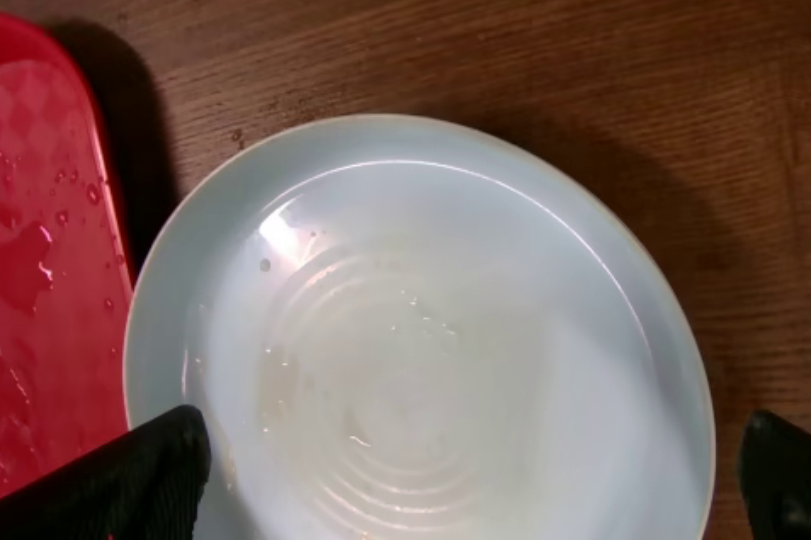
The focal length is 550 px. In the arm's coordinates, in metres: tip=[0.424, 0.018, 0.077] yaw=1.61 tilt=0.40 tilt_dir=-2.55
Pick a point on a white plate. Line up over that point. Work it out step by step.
White plate: pixel (407, 318)
Going straight down, the gripper lands at: (527, 323)
Offset right in the picture ≈ -0.039 m
Offset up in the picture ≈ -0.001 m
Picture right, in the arm's axes = (cos(yaw), sin(yaw)) = (cos(1.61), sin(1.61)) = (-0.039, 0.999)
Picture up, in the arm's axes = (-sin(yaw), cos(yaw)) = (-0.999, -0.039)
Move = offset right * picture right + offset up * picture up = -0.039 * (-0.039, 0.999) + (-0.001) * (-0.999, -0.039) = (0.003, -0.039) m
New position = tip + move = (0.424, 0.018) + (0.003, -0.039) = (0.427, -0.021) m
Length of the move = sqrt(0.003^2 + (-0.039)^2) = 0.039 m
Already lined up (within 0.02 m)? 0.039 >= 0.02, so no
